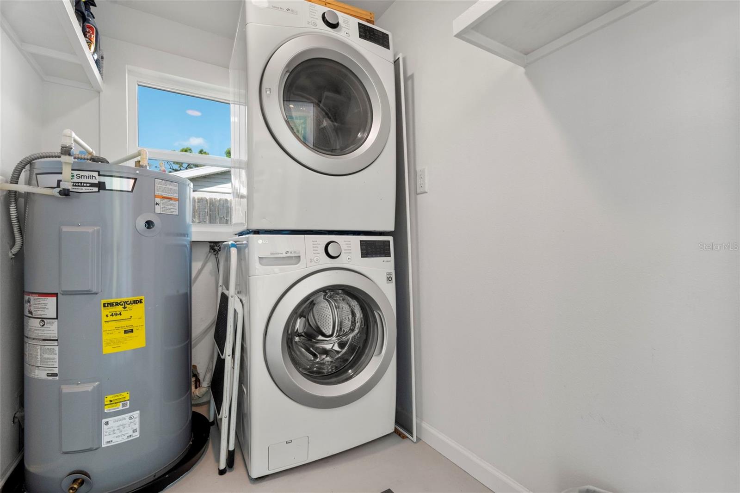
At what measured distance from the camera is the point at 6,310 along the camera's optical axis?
1.25 m

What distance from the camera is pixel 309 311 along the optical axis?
1.49 m

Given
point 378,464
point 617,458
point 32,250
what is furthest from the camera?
point 378,464

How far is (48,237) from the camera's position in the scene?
1.14 metres

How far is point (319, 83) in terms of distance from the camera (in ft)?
4.94

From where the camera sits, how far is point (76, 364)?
1.15m

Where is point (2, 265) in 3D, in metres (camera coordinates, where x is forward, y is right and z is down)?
(1.22, -1.33, 0.07)

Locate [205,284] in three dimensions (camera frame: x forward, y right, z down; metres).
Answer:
(2.09, -1.02, 0.24)

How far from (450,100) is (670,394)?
1.23 metres

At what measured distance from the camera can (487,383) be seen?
130cm

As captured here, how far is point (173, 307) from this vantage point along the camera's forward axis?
1.36 meters

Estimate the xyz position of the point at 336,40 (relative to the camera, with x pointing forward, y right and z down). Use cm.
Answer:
(145, -14, -89)

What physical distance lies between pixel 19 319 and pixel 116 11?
1703 millimetres

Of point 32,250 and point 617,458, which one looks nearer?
point 617,458

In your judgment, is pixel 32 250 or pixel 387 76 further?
pixel 387 76

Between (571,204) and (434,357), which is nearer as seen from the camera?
(571,204)

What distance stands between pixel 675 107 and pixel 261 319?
1383 mm

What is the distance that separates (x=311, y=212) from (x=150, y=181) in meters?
0.61

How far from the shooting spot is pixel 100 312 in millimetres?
1170

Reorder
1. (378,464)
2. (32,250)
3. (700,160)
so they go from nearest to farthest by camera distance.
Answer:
(700,160)
(32,250)
(378,464)

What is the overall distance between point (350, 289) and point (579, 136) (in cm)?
98

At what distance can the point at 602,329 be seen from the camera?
3.12 ft

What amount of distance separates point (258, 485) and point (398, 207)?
1349 millimetres
